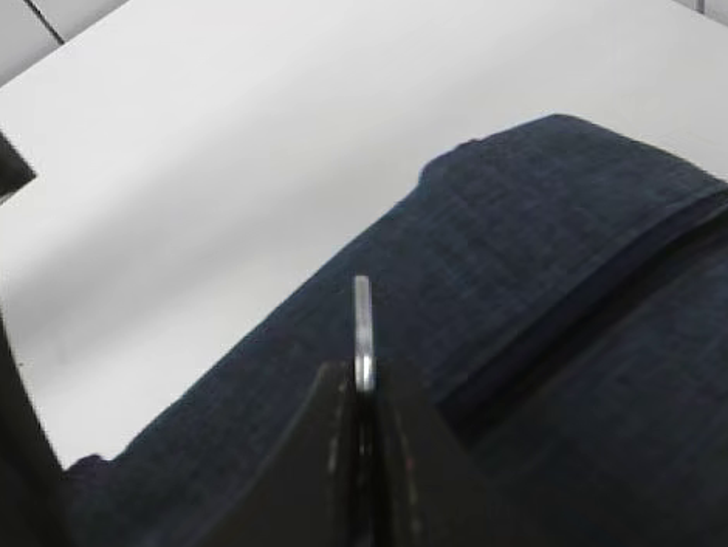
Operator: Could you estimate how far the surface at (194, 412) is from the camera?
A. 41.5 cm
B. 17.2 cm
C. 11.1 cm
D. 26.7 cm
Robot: B
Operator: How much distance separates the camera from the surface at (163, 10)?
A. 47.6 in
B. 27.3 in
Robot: B
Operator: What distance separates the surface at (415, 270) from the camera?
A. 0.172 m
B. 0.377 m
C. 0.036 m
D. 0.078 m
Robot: A
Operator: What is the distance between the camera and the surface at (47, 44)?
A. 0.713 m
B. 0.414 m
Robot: A
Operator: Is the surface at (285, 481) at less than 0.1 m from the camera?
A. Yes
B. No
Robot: A
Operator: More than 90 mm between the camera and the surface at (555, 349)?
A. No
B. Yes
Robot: B
